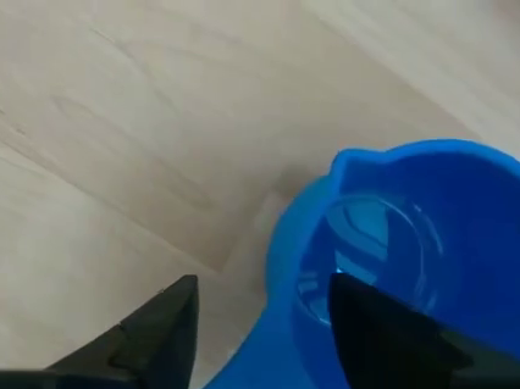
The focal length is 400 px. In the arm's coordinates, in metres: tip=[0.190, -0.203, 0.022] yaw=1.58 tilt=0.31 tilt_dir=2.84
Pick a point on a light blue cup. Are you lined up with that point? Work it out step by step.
Light blue cup: pixel (430, 217)
Spot straight below the gripper: (244, 269)
Offset right in the picture ≈ 0.055 m
Offset up in the picture ≈ 0.019 m
Picture right, in the arm's axes = (cos(yaw), sin(yaw)) = (cos(1.58), sin(1.58)) = (-0.009, 1.000)
Picture up, in the arm's axes = (-sin(yaw), cos(yaw)) = (-1.000, -0.009)
Move = offset right * picture right + offset up * picture up = 0.055 * (-0.009, 1.000) + 0.019 * (-1.000, -0.009) = (-0.019, 0.055) m
New position = tip + move = (0.190, -0.203) + (-0.019, 0.055) = (0.171, -0.148) m
Distance to move = sqrt((-0.019)^2 + 0.055^2) = 0.058 m
Lined up (within 0.02 m)? 0.058 >= 0.02, so no
